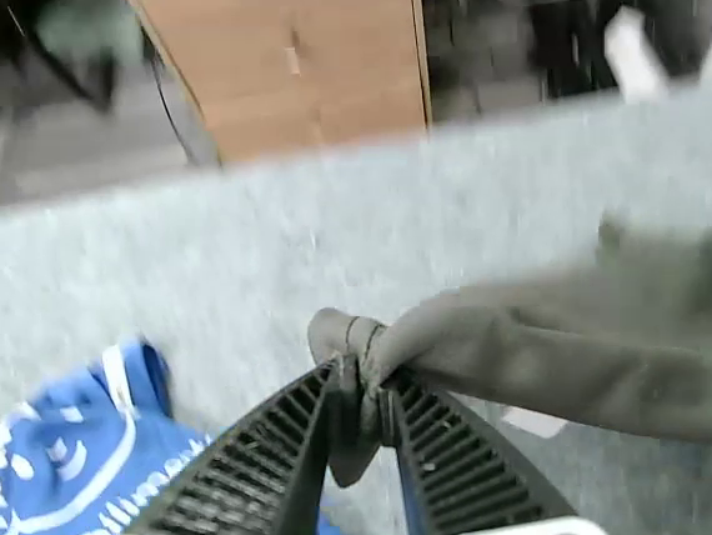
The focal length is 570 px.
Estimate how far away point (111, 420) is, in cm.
41.0
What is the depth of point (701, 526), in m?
0.333
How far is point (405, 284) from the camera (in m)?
0.459
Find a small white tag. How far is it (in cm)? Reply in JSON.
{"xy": [534, 423], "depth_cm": 38.2}
